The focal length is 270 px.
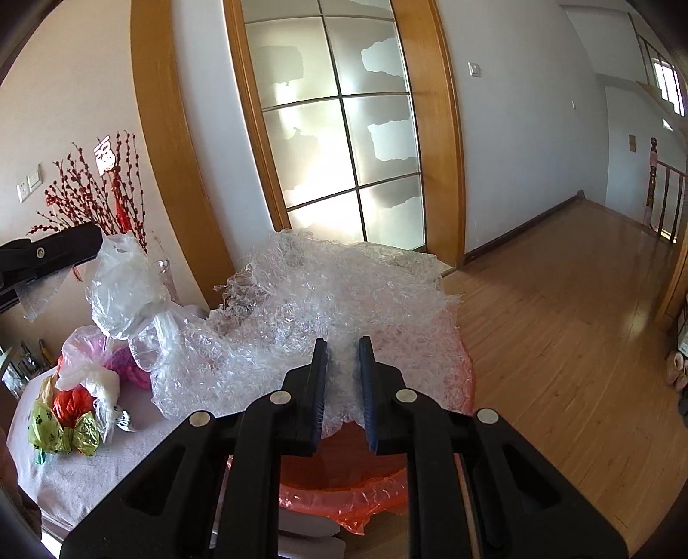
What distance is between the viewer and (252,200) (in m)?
0.90

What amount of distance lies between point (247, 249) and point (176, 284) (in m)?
0.33

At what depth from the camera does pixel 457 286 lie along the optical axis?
4.699 feet

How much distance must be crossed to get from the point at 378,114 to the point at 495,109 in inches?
29.94

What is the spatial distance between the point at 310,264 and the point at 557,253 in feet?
6.92

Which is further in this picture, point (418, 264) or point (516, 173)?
point (516, 173)

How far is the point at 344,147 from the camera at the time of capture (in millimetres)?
1244

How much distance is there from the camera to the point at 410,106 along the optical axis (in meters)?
1.28

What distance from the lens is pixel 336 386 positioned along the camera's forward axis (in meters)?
0.10

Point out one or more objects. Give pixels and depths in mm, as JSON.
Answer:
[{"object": "wooden floor", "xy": [559, 323], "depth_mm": 1002}]

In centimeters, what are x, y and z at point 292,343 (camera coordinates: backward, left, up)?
(-12.9, 2.5, -3.2)

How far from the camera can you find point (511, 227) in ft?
5.62

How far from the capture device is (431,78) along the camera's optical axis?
1.05m

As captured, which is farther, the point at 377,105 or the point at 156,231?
the point at 377,105

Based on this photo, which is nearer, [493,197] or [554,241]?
[493,197]

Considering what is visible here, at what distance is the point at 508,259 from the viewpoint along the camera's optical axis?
1.55 metres

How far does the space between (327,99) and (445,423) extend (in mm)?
1390

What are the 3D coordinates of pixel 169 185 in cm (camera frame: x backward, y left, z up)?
(-71.6, 58.9, 32.0)
